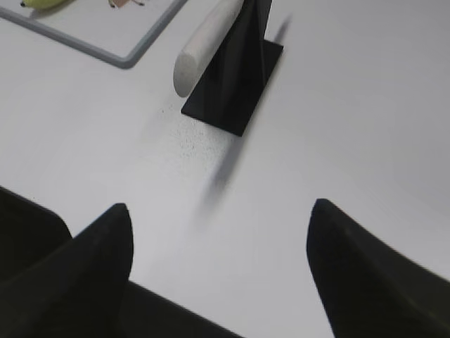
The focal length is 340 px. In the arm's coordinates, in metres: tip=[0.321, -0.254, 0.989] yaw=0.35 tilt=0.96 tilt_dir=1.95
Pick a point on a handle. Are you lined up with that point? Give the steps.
Handle: pixel (204, 49)
Spot straight below the gripper: (230, 308)
Gap right in the picture ~ -0.014 m
Gap up in the picture ~ 0.158 m
Picture right, in the arm's axes = (cos(yaw), sin(yaw)) = (cos(0.35), sin(0.35)) = (0.939, 0.343)
Picture up, in the arm's axes = (-sin(yaw), cos(yaw)) = (-0.343, 0.939)
Move = gap right * picture right + gap up * picture up = -0.014 * (0.939, 0.343) + 0.158 * (-0.343, 0.939) = (-0.067, 0.144) m
Target = tip + move = (0.321, -0.254) + (-0.067, 0.144) = (0.254, -0.110) m
Distance to move = sqrt((-0.067)**2 + 0.144**2) = 0.159 m
Lined up (within 0.02 m)? 0.159 >= 0.02, so no
